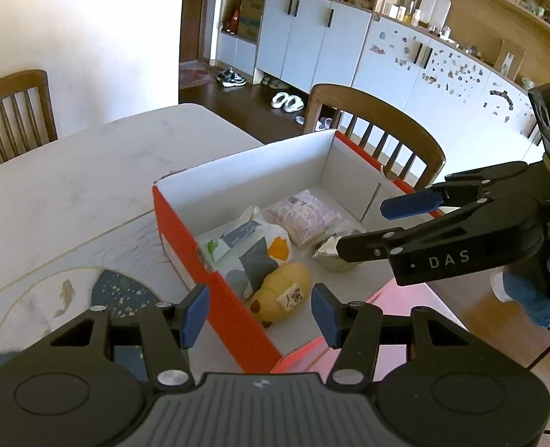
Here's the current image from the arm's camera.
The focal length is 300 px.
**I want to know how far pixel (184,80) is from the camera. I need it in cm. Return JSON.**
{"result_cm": 244.6}

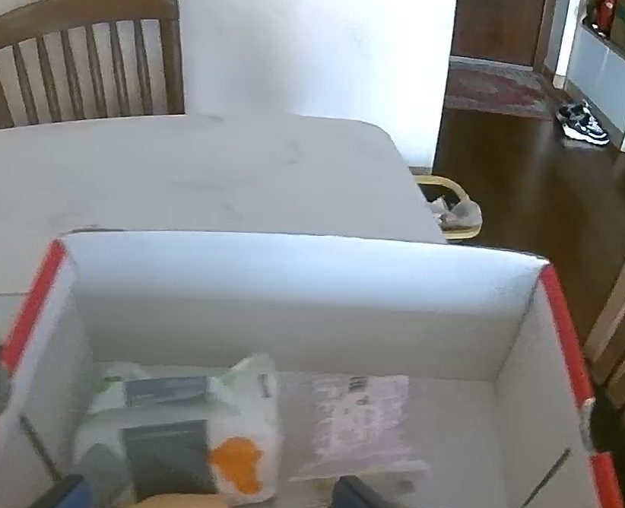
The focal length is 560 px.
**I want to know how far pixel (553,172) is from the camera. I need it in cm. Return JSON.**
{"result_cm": 212.6}

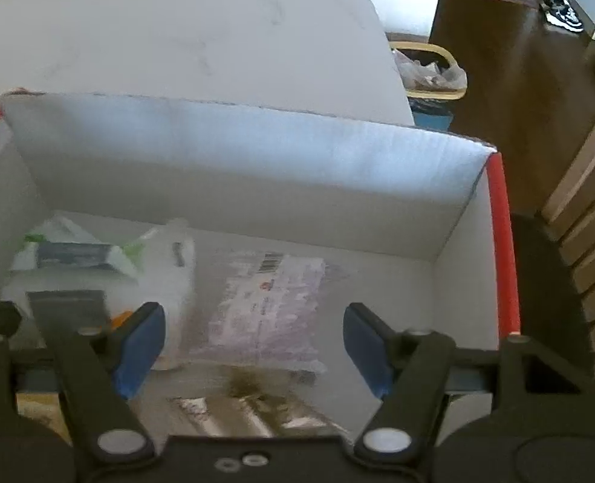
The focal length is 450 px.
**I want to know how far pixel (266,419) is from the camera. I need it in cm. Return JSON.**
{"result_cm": 19.4}

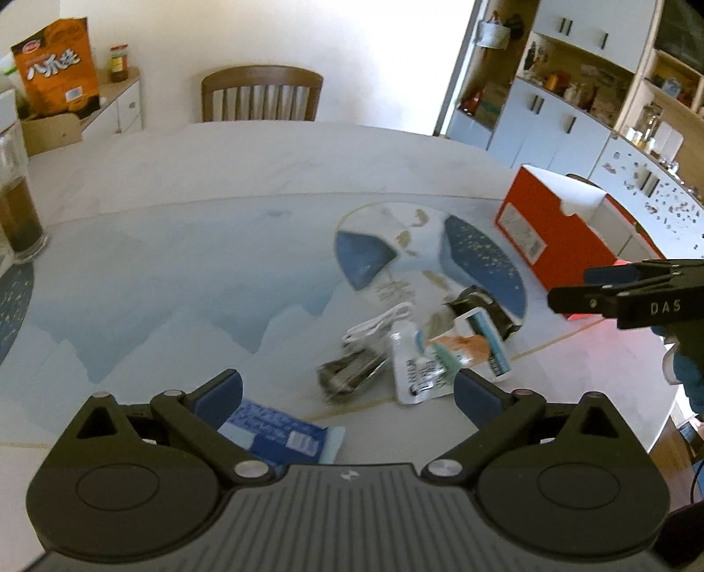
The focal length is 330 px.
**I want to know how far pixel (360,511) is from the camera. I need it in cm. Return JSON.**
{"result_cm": 4.8}

